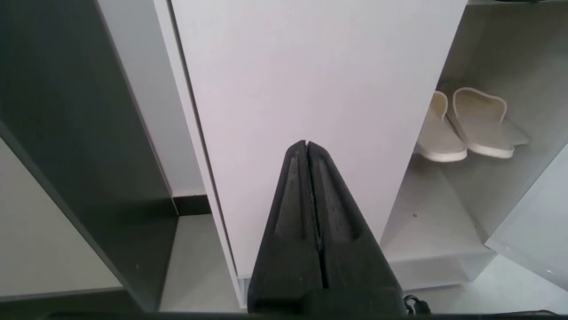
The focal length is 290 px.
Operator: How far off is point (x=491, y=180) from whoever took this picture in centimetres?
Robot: Approx. 40.9 centimetres
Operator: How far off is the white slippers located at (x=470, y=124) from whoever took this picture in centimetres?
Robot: Approx. 35.0 centimetres
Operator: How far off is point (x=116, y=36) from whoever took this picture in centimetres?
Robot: Approx. 37.6 centimetres
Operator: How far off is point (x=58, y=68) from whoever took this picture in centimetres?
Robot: Approx. 27.3 centimetres
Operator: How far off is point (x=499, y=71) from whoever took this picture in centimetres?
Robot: Approx. 38.6 centimetres
